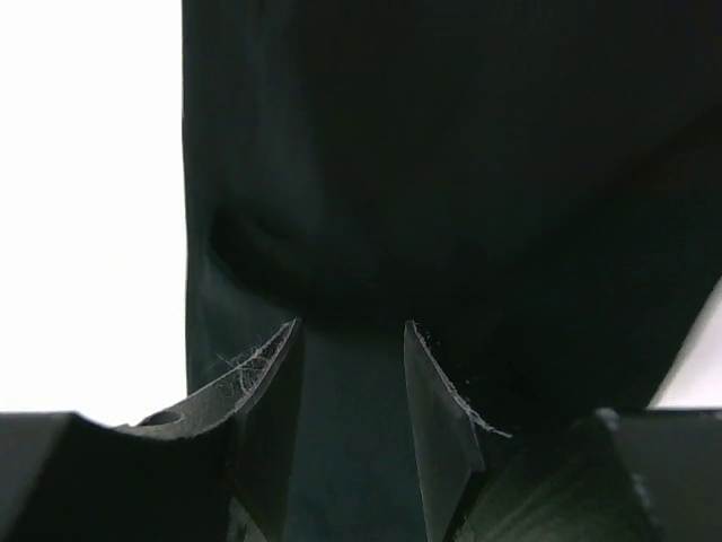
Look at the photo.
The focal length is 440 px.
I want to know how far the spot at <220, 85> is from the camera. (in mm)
175 millimetres
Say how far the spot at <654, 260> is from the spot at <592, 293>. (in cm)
1.9 centimetres
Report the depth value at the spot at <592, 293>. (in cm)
13.5 centimetres
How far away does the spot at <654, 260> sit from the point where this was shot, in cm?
12.5 centimetres
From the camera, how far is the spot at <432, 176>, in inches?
5.6 inches
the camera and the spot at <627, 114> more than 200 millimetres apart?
no
